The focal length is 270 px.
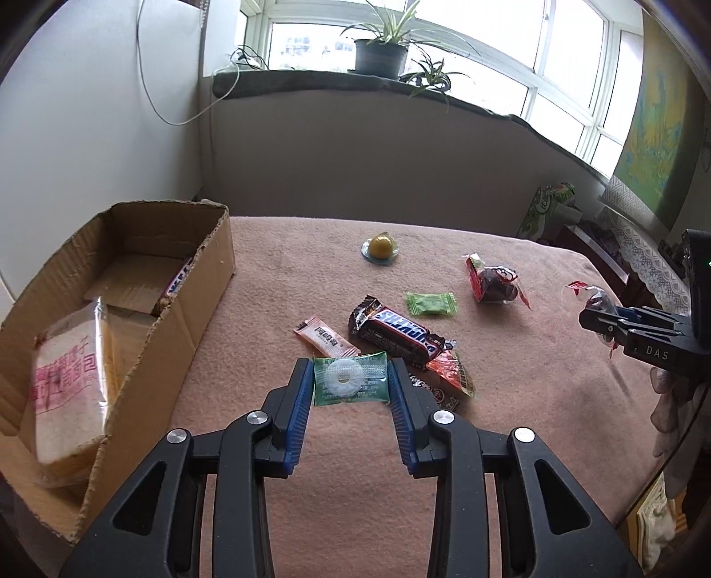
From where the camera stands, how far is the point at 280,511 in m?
0.11

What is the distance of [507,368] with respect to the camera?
20.3 centimetres

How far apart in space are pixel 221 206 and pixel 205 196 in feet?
1.99

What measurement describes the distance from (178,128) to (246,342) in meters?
0.56

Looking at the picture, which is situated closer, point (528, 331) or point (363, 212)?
point (528, 331)

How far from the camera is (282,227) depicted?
295 millimetres

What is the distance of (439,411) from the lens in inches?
3.06

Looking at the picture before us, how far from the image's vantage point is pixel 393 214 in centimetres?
80.4

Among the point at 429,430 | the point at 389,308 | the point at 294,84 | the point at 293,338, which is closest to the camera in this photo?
the point at 429,430

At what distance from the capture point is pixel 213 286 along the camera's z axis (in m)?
0.19

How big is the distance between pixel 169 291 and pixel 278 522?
0.568ft

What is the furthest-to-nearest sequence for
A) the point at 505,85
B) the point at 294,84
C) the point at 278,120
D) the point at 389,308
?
the point at 505,85 > the point at 278,120 > the point at 294,84 > the point at 389,308

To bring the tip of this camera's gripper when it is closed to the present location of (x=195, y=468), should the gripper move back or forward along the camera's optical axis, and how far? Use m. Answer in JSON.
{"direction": "back", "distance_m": 0.072}

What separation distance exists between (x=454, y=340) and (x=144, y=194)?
52.6cm

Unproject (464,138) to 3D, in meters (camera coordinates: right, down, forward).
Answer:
(0.327, -0.452, 0.644)

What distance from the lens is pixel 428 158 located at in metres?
0.68

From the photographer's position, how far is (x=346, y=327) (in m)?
0.21

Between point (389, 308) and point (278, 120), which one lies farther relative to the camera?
point (278, 120)

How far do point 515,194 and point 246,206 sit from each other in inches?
35.09

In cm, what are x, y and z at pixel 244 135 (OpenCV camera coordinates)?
(-27.1, -41.0, 57.6)

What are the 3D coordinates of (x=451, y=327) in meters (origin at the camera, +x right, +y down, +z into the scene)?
(0.089, 0.028, 0.229)

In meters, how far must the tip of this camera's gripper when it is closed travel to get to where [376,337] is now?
0.07

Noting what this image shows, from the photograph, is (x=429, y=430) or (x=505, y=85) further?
(x=505, y=85)

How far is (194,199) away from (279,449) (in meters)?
0.79

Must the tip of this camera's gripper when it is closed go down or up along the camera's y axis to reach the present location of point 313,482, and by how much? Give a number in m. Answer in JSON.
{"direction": "down", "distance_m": 0.069}

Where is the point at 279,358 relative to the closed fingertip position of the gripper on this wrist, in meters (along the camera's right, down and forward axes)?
(-0.050, 0.009, 0.054)

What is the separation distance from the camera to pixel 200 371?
165 millimetres
